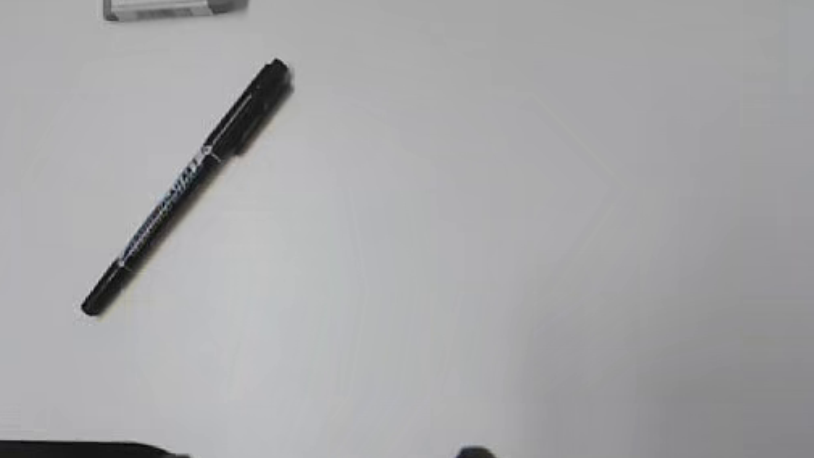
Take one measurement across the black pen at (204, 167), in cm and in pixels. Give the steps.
Real span ≈ 13.7 cm
Edges: (88, 315), (286, 66)
Span in the image = √((286 − 88)² + (315 − 66)²) = 318 px
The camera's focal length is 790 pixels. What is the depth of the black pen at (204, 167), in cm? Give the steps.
Depth = focal length × real span ÷ span in the image = 790 × 13.7 ÷ 318 = 34.0 cm
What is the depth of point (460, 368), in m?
0.323
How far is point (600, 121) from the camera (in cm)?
31.8
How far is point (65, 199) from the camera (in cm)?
35.8
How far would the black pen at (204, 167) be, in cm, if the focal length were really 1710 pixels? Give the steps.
Depth = focal length × real span ÷ span in the image = 1710 × 13.7 ÷ 318 = 73.7 cm
